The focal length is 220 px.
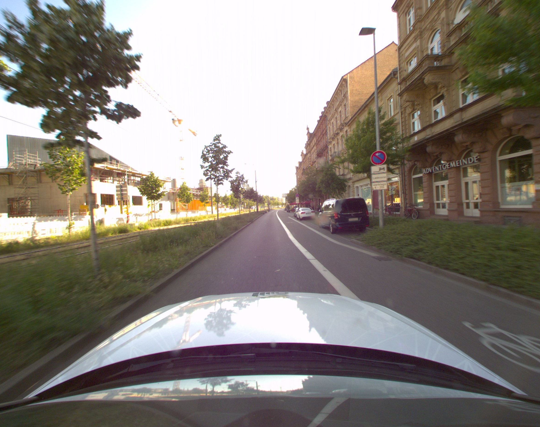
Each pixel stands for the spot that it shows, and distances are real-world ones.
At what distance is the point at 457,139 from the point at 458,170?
253 cm

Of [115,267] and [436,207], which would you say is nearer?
[115,267]

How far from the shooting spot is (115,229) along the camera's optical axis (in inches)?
656

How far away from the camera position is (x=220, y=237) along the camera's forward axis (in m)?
10.4

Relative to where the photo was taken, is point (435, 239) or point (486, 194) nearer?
point (435, 239)

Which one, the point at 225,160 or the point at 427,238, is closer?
the point at 427,238

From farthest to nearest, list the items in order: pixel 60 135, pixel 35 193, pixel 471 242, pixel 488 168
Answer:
pixel 35 193
pixel 488 168
pixel 471 242
pixel 60 135

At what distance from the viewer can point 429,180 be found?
15597 millimetres

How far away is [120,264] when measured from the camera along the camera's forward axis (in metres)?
5.12

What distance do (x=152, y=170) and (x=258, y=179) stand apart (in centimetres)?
2562

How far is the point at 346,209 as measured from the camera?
460 inches

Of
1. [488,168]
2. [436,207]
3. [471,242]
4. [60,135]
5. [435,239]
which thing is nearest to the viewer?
[60,135]

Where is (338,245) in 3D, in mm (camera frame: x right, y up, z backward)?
(2558, -1171, -8367)

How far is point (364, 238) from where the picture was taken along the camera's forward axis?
875cm

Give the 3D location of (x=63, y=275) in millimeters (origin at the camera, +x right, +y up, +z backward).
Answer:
(-3155, -922, -3386)

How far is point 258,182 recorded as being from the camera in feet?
161

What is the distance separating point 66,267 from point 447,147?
17555 millimetres

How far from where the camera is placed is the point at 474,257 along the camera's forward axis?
448 centimetres

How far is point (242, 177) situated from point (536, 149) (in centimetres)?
2011

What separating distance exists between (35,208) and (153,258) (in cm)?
5351

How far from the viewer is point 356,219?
38.5 ft

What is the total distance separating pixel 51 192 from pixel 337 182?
4968 cm

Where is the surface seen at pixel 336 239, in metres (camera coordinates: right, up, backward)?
(2.92, -1.14, -9.93)
